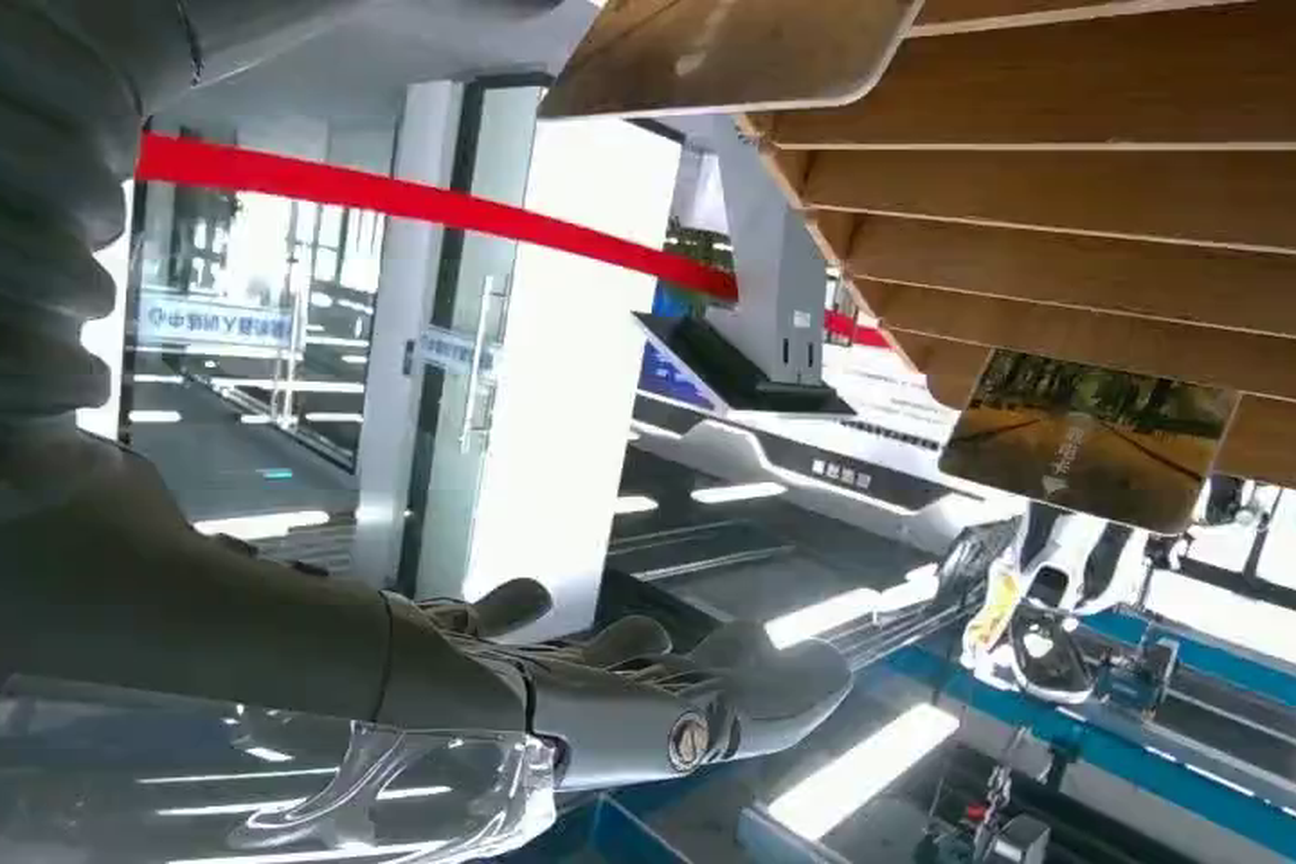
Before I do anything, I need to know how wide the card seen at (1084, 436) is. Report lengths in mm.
35 mm
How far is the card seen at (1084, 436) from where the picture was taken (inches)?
7.1 in
